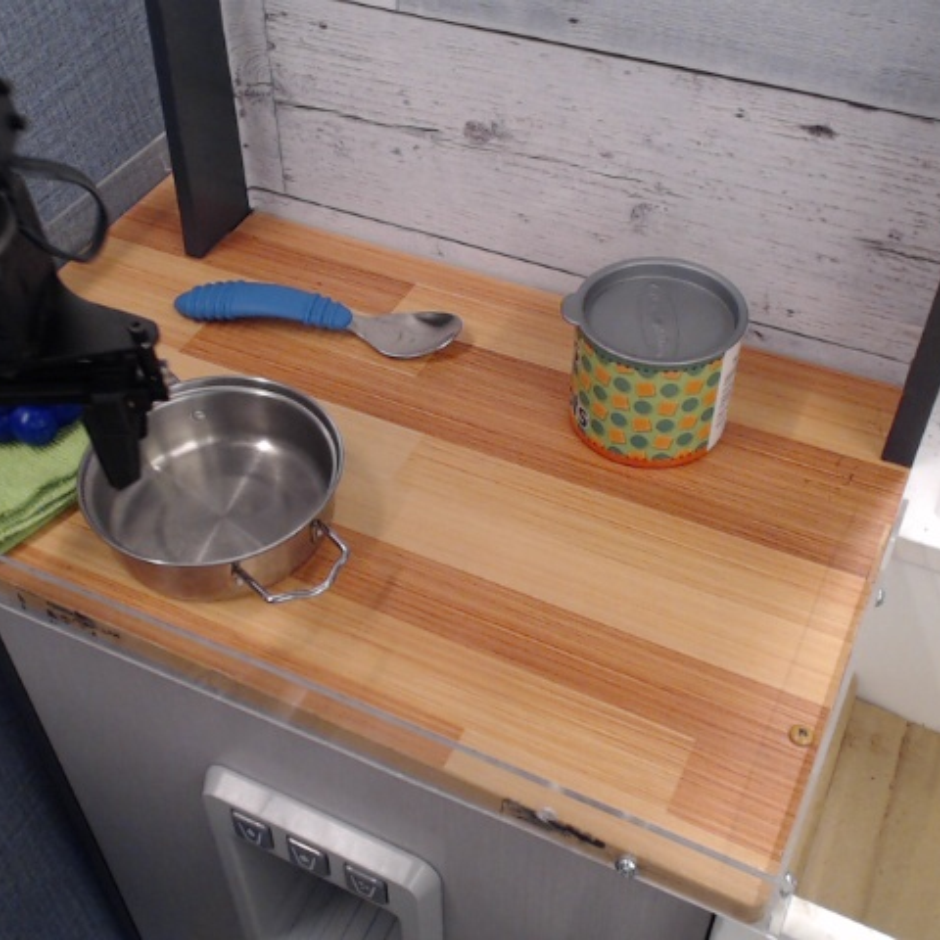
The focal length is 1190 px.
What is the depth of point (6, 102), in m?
0.339
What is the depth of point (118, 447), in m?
0.398
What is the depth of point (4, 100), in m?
0.338
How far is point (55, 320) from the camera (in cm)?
37.9
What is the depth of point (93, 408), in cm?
38.2
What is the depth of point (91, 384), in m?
0.385
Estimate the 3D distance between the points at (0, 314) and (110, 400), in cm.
4.4
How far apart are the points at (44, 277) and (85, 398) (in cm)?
4.2
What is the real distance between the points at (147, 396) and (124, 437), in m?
0.016
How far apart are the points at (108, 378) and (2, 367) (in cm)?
3.2
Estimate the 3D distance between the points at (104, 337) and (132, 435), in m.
0.037
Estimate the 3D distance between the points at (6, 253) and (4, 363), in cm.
3.5
